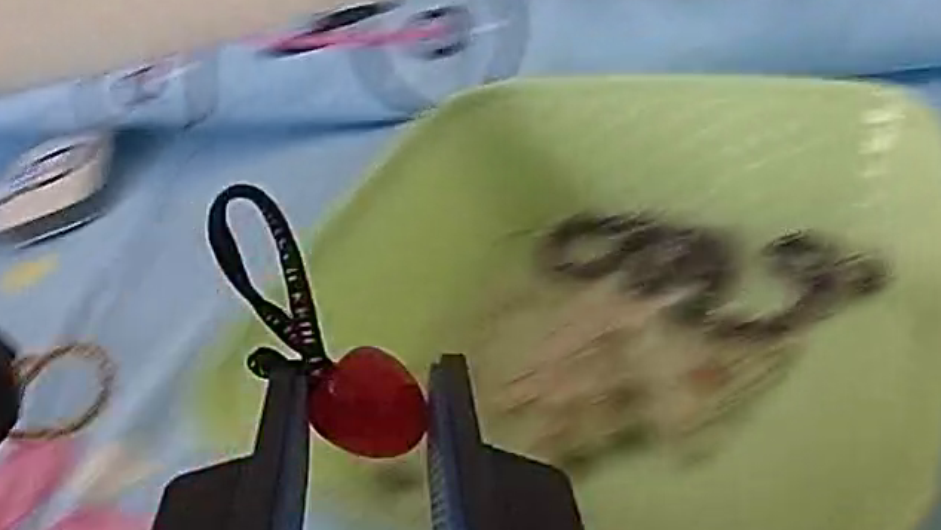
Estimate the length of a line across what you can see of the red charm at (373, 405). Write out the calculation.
Actual size ≈ 1.6 cm
Edges: (334, 445), (407, 372)
Size in pixels = sqrt((407 - 334)^2 + (445 - 372)^2) = 103 px
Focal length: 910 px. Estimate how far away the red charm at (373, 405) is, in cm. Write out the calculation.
Depth = focal length * actual size / size in pixels = 910 * 1.6 / 103 = 14.1 cm
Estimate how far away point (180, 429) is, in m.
0.292
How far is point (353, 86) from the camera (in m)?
0.408
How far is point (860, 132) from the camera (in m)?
0.240
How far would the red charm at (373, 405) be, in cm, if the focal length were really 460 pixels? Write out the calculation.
Depth = focal length * actual size / size in pixels = 460 * 1.6 / 103 = 7.1 cm
